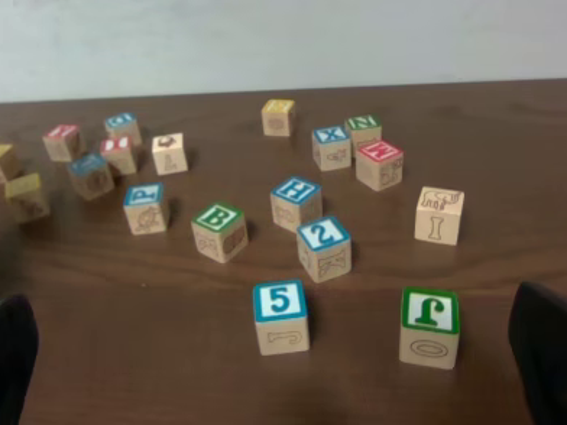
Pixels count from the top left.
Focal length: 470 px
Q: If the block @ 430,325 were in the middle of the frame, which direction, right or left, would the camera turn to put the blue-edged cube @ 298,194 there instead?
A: left
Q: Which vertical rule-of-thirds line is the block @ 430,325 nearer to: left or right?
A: right
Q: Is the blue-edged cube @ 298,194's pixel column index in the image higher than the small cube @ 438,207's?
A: no
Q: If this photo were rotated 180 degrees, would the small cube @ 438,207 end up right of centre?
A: no
